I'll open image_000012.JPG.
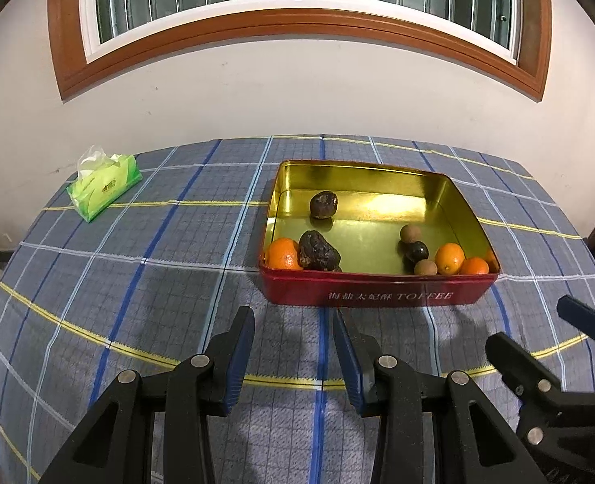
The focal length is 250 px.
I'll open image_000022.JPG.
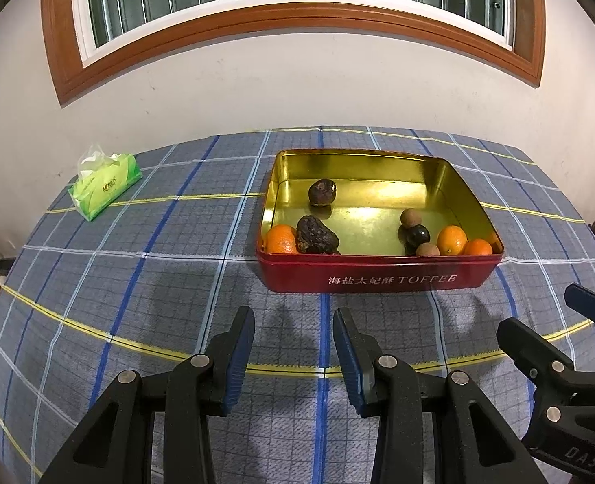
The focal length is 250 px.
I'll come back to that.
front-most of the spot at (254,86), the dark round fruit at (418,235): the dark round fruit at (418,235)
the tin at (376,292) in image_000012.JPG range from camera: 201 mm
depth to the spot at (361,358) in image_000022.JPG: 76 mm
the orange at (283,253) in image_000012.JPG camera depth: 216 mm
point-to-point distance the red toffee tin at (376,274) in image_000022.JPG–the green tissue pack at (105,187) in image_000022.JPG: 425 mm
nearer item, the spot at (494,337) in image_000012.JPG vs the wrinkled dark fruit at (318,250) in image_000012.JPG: the spot at (494,337) in image_000012.JPG
